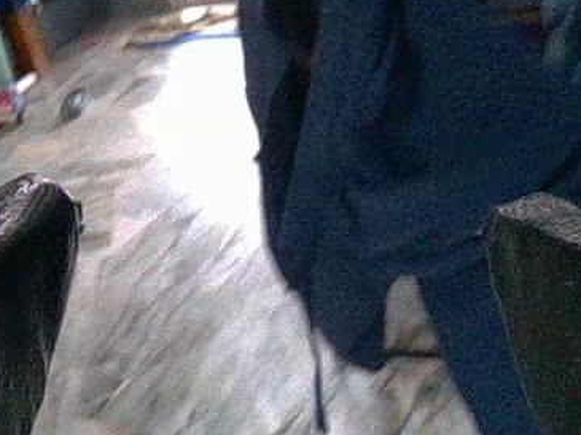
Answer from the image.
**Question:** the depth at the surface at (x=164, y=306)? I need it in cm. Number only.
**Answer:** 125.7

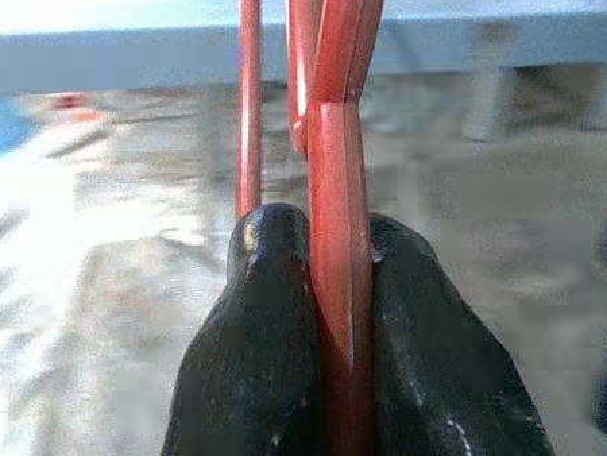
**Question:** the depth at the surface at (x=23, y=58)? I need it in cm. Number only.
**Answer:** 32.4

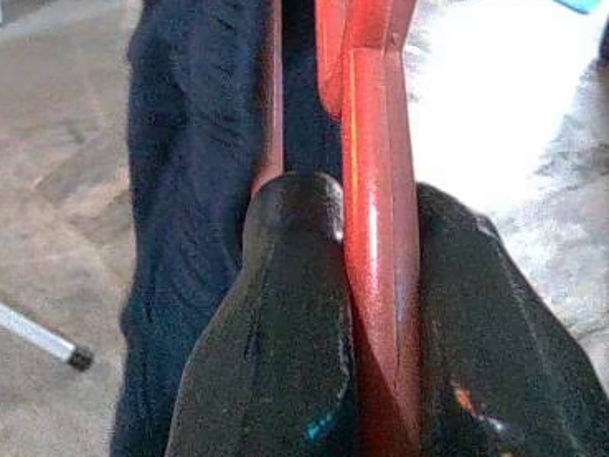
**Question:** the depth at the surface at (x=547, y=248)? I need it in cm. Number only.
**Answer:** 138.1

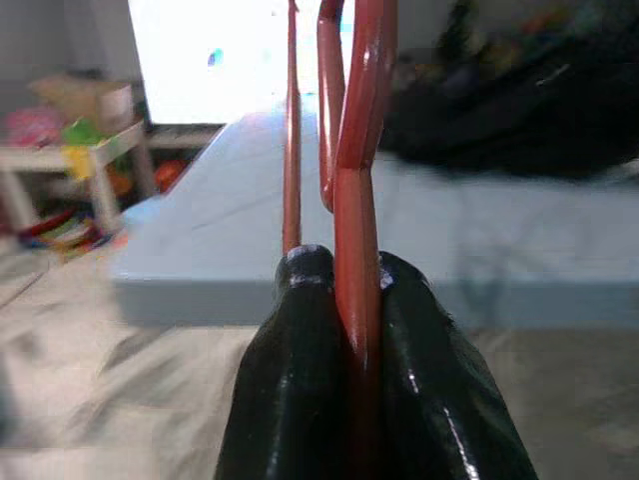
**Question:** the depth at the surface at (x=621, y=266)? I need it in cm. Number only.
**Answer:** 30.6

